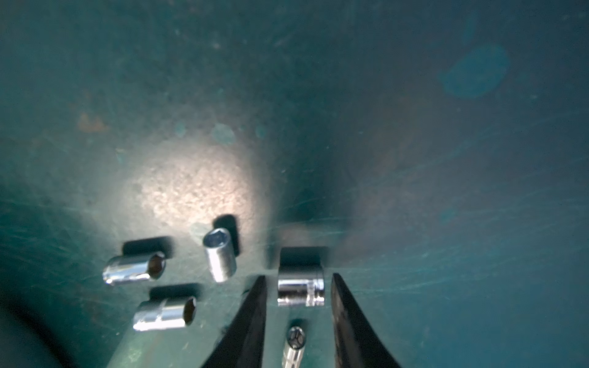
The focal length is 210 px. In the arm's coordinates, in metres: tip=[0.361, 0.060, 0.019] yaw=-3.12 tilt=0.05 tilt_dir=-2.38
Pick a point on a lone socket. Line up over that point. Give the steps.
Lone socket: pixel (301, 288)
Going straight down, the gripper lands at: (303, 297)
Gap right in the picture ≈ -0.002 m
Gap up in the picture ≈ 0.007 m
Picture right, in the arm's axes = (cos(yaw), sin(yaw)) = (cos(-3.12), sin(-3.12)) = (-1.000, -0.022)
Picture up, in the arm's axes = (-sin(yaw), cos(yaw)) = (0.022, -1.000)
Move = gap right · picture right + gap up · picture up = -0.002 · (-1.000, -0.022) + 0.007 · (0.022, -1.000) = (0.002, -0.007) m
Goal = tip + move = (0.361, 0.060) + (0.002, -0.007) = (0.363, 0.053) m
Length of the move = √(0.002² + (-0.007)²) = 0.007 m
Lined up before the move (within 0.02 m)? 0.007 < 0.02, so yes
